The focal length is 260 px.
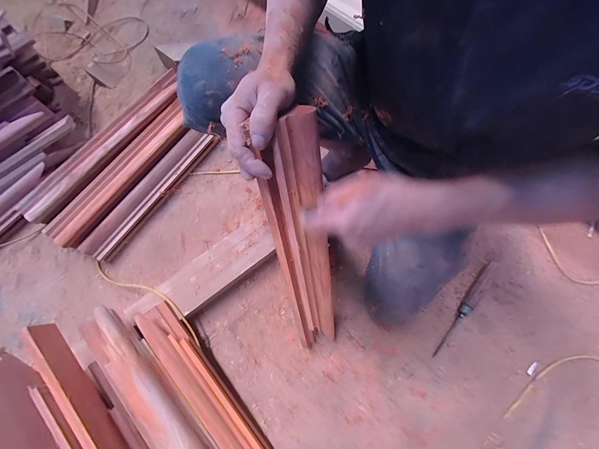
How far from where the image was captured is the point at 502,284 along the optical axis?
0.68 m

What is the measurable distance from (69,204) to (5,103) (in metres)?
0.29

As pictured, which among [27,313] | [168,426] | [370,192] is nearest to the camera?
[370,192]

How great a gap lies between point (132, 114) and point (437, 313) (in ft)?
3.08

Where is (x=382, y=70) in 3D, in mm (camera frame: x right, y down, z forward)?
(98, -180, 307)

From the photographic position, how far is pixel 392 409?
0.61 m

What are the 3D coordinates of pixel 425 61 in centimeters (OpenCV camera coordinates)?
(12.4, -16.0, 25.8)

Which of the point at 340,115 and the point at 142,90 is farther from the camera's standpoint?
the point at 142,90

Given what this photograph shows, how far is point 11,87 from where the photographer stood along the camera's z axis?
647 millimetres

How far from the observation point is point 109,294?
27.77 inches

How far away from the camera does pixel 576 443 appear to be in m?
0.59

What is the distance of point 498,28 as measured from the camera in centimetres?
19.5

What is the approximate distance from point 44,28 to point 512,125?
1341 millimetres

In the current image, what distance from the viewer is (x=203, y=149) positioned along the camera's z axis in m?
0.76

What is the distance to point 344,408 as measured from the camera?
1.987 feet

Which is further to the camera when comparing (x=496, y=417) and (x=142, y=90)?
(x=142, y=90)

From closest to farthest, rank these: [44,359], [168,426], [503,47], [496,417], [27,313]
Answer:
[503,47] → [44,359] → [168,426] → [496,417] → [27,313]

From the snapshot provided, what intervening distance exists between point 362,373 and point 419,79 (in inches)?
24.38

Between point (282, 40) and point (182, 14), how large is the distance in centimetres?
94.1

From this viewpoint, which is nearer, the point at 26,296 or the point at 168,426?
the point at 168,426

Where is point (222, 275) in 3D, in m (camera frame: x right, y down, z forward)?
(-0.185, 0.123, 0.636)

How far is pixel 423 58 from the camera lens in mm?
257

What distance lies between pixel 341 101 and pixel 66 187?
2.266 feet
